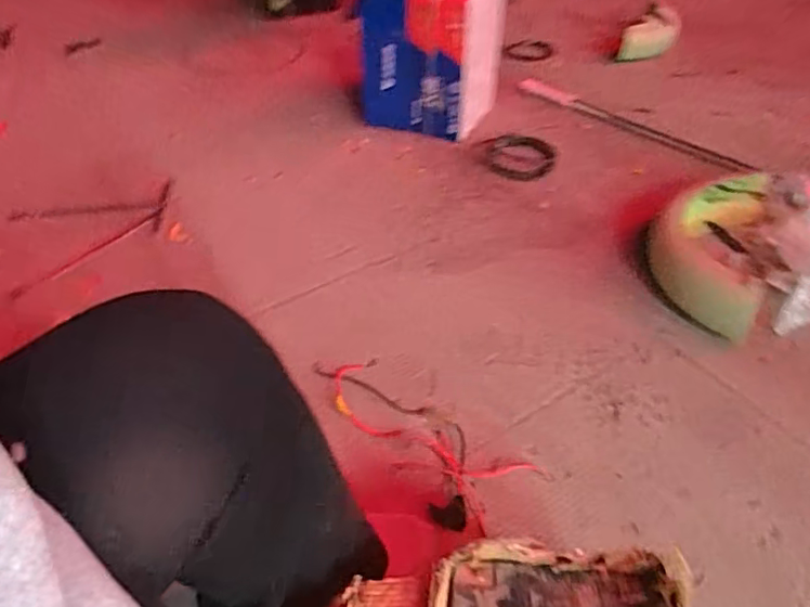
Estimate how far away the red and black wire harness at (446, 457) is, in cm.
80.1
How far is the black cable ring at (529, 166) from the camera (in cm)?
130.7
